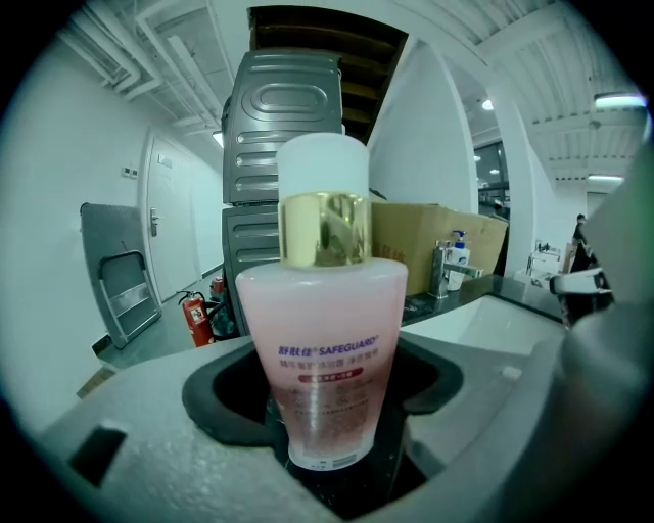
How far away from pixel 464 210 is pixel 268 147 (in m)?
1.113

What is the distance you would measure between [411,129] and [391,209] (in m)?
1.129

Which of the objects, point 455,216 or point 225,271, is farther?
point 225,271

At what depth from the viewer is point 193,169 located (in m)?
1.910

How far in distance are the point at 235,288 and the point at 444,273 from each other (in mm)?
735

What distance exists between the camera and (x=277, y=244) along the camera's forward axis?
1.853 ft

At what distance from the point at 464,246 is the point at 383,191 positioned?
1420 mm

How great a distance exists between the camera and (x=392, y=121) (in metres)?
1.236

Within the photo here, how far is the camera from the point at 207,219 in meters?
2.529

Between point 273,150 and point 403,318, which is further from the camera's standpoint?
point 273,150

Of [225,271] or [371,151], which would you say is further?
[371,151]

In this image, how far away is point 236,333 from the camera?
1.000 metres

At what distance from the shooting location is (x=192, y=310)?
2.101 feet

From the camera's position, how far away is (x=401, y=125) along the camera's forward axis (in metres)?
1.140

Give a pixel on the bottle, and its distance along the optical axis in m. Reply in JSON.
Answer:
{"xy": [321, 336], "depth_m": 0.045}

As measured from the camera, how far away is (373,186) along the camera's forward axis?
1818 millimetres

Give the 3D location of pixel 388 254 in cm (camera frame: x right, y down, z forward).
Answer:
(27.9, -1.1, 67.0)

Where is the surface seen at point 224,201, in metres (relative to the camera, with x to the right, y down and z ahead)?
(-0.384, -0.208, 0.495)
